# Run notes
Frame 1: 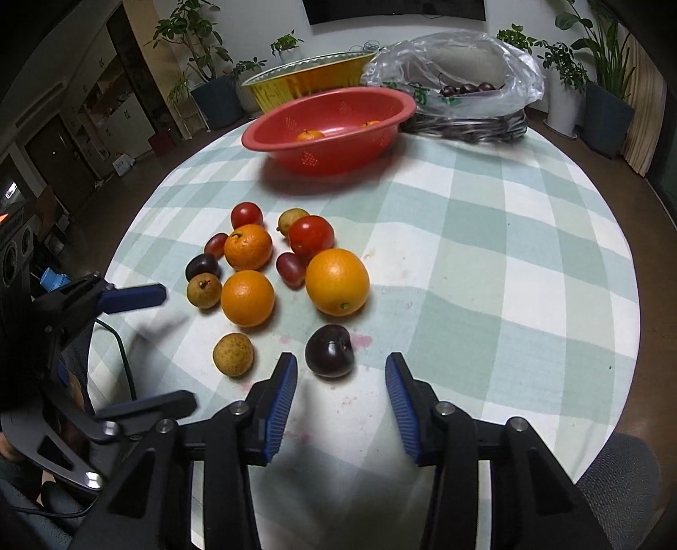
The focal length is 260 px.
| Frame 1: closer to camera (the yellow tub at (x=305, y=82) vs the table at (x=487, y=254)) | The table. |
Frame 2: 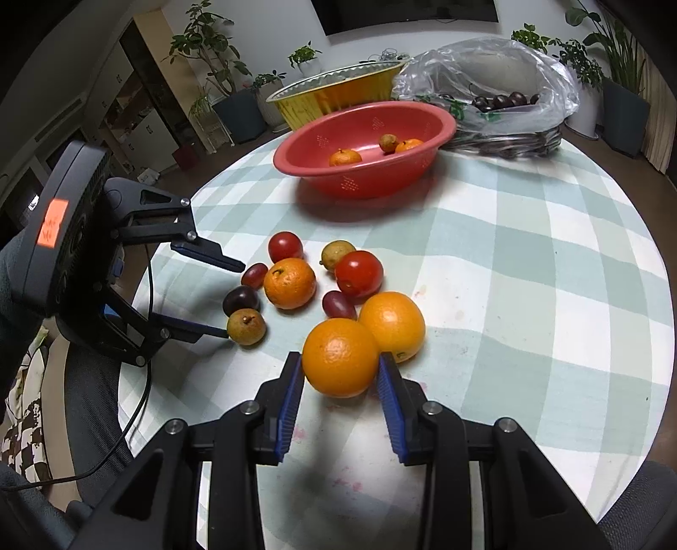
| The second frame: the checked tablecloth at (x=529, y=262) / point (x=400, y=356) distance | 12.6cm. |
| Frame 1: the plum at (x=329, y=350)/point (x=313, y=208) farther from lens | Point (x=313, y=208). |
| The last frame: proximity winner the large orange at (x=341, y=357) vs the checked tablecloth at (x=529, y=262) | The large orange. |
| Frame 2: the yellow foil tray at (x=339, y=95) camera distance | 27.8cm. |
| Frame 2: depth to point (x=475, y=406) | 11.9cm. |
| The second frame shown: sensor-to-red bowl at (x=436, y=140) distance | 17.8cm. |
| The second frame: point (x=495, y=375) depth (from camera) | 12.5cm. |
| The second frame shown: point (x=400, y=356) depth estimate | 13.2cm. |
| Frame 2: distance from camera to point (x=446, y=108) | 22.2cm. |
